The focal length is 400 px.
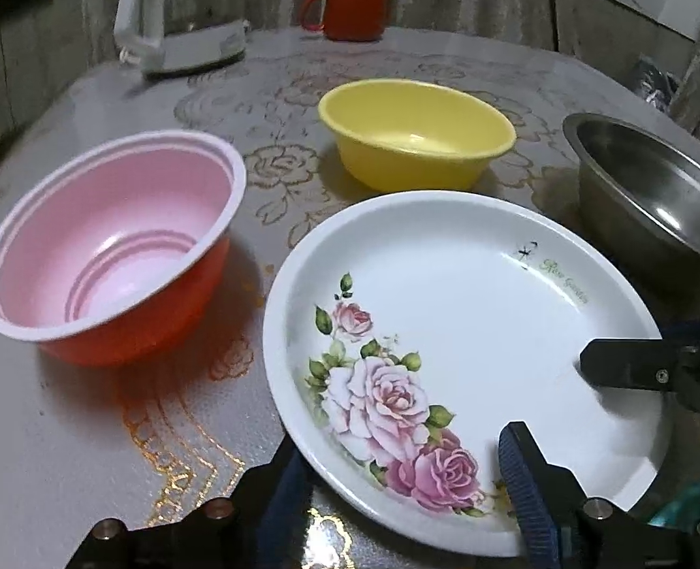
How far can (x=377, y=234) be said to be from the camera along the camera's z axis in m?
0.170

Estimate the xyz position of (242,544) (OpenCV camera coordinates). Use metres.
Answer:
(-0.024, 0.051, 0.067)

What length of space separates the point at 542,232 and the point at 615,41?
2.671m

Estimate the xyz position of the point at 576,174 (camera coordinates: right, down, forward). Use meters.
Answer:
(0.174, -0.091, 0.272)

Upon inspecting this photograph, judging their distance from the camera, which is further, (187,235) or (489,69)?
(489,69)

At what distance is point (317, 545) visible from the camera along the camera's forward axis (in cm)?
10.3

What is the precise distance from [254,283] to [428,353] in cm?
8.1

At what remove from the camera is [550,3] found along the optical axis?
126.3 cm

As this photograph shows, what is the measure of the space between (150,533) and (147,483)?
0.052 meters

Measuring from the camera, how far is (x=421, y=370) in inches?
5.63

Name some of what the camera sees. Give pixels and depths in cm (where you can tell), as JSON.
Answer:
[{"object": "red mug", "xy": [352, 10], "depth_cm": 46.0}, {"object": "steel bowl", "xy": [672, 200], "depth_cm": 23.3}, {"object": "yellow bowl", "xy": [418, 135], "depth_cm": 26.8}, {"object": "white kettle", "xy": [182, 4]}, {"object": "pink-lined red bowl", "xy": [110, 253], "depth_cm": 17.4}]

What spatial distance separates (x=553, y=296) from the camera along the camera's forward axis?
0.166m

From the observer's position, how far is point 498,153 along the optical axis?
0.191 meters

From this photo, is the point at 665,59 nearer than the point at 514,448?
No

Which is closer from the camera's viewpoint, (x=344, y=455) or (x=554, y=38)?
(x=344, y=455)

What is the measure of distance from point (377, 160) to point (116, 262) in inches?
5.52

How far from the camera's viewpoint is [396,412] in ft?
0.427

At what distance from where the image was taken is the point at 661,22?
162.5 centimetres
